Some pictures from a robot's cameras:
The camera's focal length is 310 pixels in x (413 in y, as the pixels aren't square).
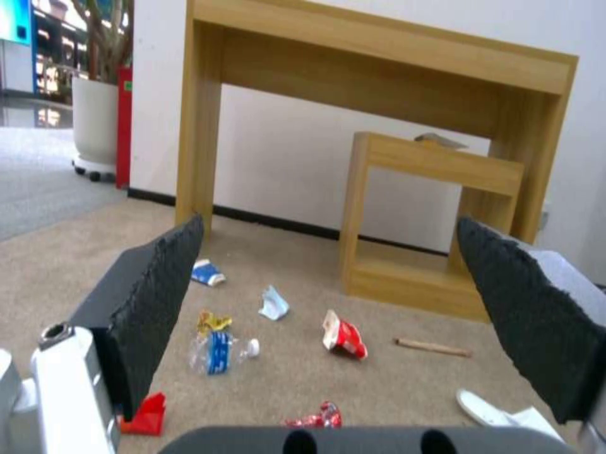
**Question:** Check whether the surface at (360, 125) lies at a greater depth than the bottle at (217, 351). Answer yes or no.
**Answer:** yes

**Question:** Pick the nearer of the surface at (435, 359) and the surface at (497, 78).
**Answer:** The surface at (435, 359) is closer.

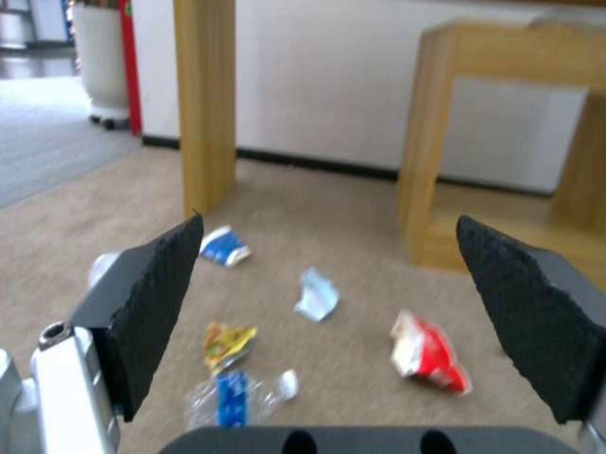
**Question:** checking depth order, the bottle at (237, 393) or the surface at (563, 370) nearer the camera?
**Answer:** The surface at (563, 370) is in front.

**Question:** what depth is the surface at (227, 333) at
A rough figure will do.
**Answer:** Approximately 56cm.

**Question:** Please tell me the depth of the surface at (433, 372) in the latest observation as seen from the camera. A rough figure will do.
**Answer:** Around 51cm.

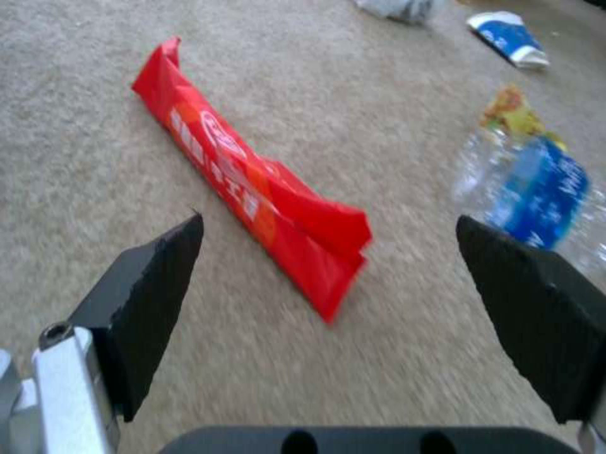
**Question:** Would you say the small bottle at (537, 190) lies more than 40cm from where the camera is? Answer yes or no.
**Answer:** no

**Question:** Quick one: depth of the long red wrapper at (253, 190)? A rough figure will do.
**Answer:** Somewhere near 20cm.

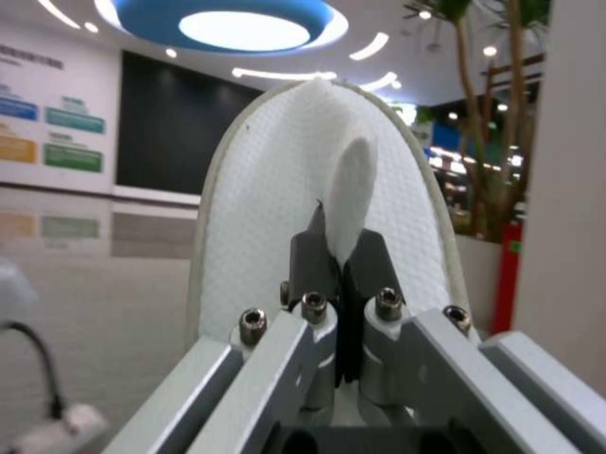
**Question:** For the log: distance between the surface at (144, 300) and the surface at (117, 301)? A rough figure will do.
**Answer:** My estimate is 13cm.

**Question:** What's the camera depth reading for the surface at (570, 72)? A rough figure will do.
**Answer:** Somewhere near 127cm.

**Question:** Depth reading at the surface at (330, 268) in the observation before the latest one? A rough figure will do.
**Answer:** The camera is 19cm from the surface at (330, 268) in the observation before the latest one.

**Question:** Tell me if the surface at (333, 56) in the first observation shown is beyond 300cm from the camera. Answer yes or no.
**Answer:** no

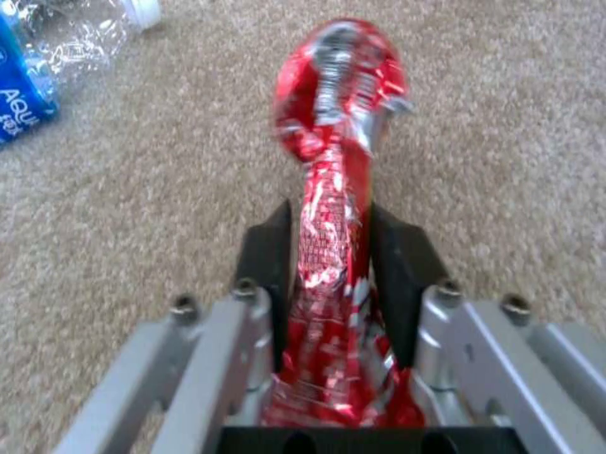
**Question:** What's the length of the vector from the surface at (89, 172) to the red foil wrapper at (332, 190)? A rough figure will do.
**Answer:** Roughly 16cm in a straight line.

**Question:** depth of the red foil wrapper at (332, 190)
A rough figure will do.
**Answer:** About 11cm from the camera.

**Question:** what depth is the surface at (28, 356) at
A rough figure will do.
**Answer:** The camera is 14cm from the surface at (28, 356).

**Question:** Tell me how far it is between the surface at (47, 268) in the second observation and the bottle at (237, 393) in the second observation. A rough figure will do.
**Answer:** approx 59cm

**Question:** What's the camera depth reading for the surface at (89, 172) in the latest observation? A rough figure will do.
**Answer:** Depth: 18cm.

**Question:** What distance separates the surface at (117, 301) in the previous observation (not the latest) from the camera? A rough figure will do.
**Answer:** 165cm, roughly.

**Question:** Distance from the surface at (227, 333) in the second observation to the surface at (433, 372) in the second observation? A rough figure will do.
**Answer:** Straight line: 36cm.

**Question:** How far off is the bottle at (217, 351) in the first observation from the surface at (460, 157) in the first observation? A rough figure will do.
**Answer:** Around 97cm, point to point.

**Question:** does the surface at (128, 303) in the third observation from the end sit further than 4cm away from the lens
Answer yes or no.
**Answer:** yes

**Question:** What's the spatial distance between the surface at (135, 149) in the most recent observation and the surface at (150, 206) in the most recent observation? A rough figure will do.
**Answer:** That's roughly 4cm.

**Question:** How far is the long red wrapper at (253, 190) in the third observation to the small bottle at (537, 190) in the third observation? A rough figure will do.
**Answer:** They're about 21cm apart.

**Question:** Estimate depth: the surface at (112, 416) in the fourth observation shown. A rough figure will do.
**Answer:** I'd say 92cm.

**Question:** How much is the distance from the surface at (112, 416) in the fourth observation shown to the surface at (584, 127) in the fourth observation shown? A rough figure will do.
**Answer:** roughly 190cm

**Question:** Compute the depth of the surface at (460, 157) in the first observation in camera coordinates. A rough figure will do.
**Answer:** The camera is 112cm from the surface at (460, 157) in the first observation.

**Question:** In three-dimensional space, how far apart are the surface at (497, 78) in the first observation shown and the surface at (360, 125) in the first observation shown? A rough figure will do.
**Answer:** It comes to 76cm.

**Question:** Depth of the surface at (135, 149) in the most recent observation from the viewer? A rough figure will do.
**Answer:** About 18cm.

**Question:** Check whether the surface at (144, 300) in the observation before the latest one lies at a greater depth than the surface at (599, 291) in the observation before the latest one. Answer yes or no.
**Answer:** yes

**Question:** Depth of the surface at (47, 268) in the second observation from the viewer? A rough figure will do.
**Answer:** Close to 71cm.

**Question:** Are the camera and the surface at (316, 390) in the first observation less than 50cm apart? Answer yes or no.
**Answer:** no

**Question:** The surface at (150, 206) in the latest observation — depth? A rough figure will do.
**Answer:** Around 16cm.

